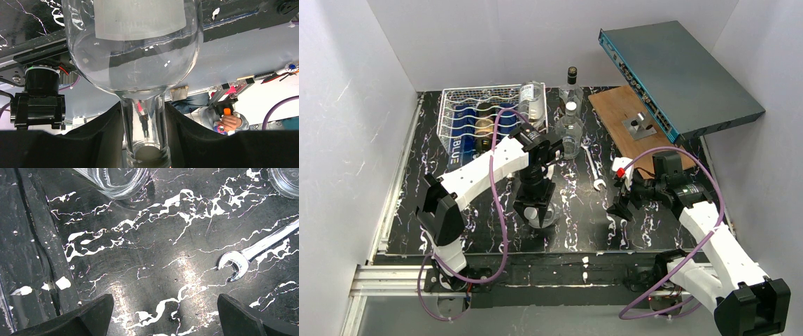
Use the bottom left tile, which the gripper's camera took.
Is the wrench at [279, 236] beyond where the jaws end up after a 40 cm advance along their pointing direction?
No.
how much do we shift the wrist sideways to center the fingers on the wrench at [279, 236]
17.6 cm right.
